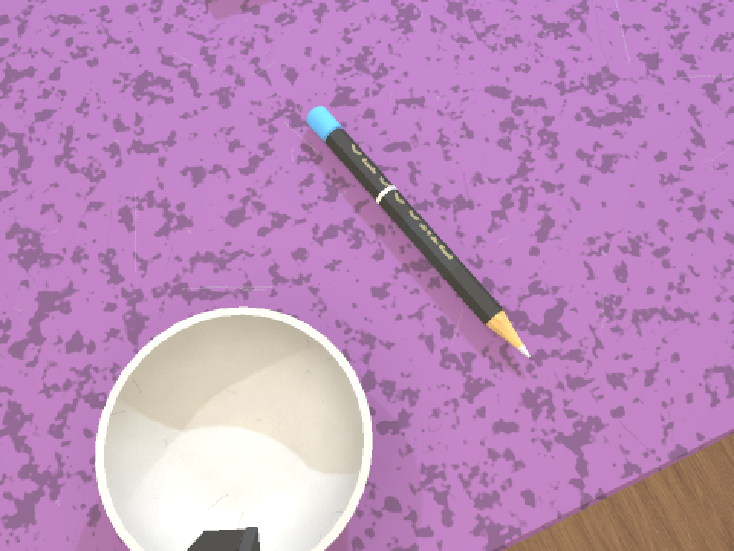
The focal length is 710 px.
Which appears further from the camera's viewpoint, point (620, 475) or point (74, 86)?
point (74, 86)

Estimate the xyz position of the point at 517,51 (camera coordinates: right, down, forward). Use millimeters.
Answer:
(70, -104, 328)

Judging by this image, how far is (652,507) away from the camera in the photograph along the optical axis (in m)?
1.150

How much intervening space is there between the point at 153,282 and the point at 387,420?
0.372 feet

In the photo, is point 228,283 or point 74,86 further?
point 74,86

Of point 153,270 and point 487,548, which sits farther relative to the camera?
point 153,270

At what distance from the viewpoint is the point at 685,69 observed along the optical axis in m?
0.323

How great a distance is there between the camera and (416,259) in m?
0.300

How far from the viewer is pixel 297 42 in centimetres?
33.2

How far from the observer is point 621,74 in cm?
32.3

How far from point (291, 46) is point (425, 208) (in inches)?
4.00

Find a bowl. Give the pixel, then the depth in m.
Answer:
[234, 435], 0.277 m

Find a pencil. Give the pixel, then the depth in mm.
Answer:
(413, 225), 294 mm

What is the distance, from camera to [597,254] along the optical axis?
29.9 centimetres

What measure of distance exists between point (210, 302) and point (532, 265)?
136 mm

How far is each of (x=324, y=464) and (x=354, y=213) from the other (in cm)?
10.6

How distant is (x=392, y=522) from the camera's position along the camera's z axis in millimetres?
271

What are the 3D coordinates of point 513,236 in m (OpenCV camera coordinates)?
(0.063, -0.017, 0.302)

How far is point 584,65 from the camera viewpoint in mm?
325
